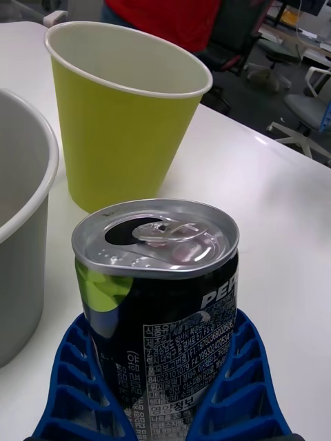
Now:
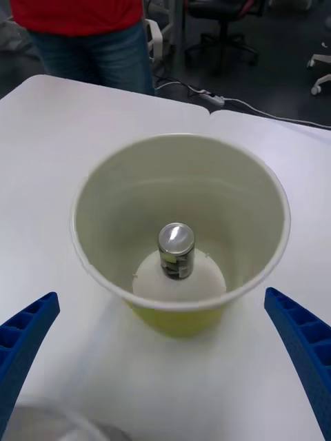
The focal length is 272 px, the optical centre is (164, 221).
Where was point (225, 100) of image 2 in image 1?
hidden
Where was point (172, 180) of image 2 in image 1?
[133, 79]
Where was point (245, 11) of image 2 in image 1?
[227, 67]
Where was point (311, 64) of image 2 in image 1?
[269, 129]
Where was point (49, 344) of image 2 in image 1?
out of view
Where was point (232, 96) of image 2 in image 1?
hidden
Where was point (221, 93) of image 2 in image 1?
hidden
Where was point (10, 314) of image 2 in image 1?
out of view
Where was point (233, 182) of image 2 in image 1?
[179, 85]
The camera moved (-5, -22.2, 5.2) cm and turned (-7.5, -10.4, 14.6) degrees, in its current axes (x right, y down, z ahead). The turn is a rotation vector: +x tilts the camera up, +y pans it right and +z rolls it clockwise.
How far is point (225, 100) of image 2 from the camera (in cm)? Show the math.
Same point in image 1: hidden, so can't triangulate
Estimated depth ≈ 214.2 cm
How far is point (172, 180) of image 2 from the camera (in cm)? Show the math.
Same point in image 1: (133, 79)
Lens distortion: small
With the camera's turn undone = (133, 79) rotated by (7.5, 10.4, -14.6) degrees = (140, 41)
Parallax in y = 41 − 180 = -139 px
Pixels from centre = 41 − 221 = -180 px
Depth = (focal length × move down − pixels from centre × move ahead) / parallax = (272 × (-22.2) − (-180) × 5.2) / (-139) = (-6038.4 − (-936)) / (-139) = -5102.4 / (-139) = 36.7 cm
